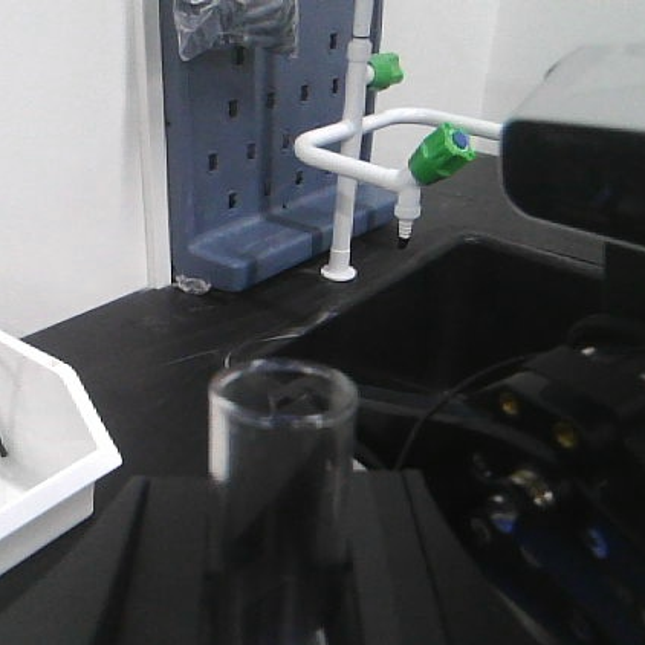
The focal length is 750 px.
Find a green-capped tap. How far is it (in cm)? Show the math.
Position in the image: (442, 152)
Opposite edges: (413, 173), (467, 135)
Span in the image = √((467 − 413)² + (173 − 135)²) = 66 px
True span ≈ 5.6 cm
Distance from the camera = focal length × true span ÷ span in the image = 750 × 5.6 ÷ 66 = 63.6 cm
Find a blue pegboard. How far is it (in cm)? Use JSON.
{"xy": [249, 207], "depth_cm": 96.7}
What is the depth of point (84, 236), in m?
0.811
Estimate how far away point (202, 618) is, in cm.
9.0
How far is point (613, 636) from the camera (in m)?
0.178
